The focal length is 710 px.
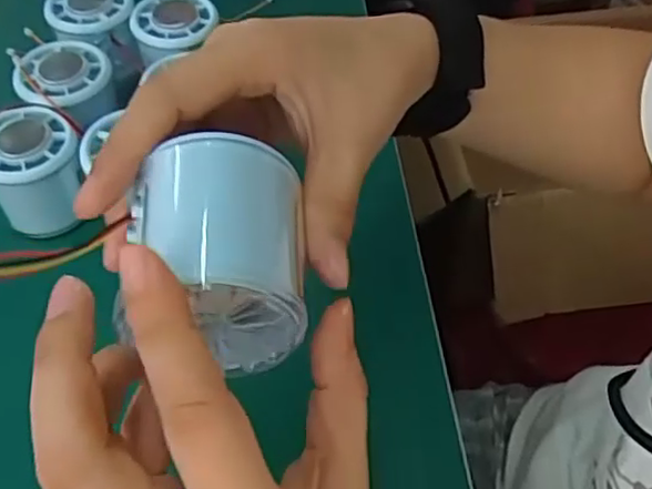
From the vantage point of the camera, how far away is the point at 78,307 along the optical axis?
18.4cm

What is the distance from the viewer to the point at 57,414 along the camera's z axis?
17.2cm

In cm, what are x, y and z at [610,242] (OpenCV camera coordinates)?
(22.5, -0.2, 56.3)

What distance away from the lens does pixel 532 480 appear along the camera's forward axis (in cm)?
43.9

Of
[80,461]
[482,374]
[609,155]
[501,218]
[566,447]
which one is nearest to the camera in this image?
[80,461]

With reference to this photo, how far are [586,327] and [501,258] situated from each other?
0.538ft

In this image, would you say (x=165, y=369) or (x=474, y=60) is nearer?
(x=165, y=369)

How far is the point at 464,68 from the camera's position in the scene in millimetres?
289

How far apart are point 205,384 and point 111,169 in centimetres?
7.6

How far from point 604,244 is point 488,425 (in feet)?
0.560

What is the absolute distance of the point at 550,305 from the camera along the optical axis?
581mm

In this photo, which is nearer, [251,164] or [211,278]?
[211,278]

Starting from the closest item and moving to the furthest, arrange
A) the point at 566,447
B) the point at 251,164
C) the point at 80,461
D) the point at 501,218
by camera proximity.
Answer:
the point at 80,461, the point at 251,164, the point at 566,447, the point at 501,218

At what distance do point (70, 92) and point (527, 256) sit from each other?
1.181ft

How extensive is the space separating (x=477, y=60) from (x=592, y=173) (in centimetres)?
11.5

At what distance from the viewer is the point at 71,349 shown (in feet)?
0.586

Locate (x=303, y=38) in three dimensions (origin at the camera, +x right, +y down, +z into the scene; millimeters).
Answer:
(-8, -73, 247)

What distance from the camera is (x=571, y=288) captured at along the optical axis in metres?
0.576

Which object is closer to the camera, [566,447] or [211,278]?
[211,278]

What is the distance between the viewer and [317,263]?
225mm

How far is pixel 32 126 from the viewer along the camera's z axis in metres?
0.395

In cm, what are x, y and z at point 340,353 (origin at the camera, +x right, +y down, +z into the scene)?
(0.5, 3.4, 22.6)

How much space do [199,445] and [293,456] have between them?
0.207 ft
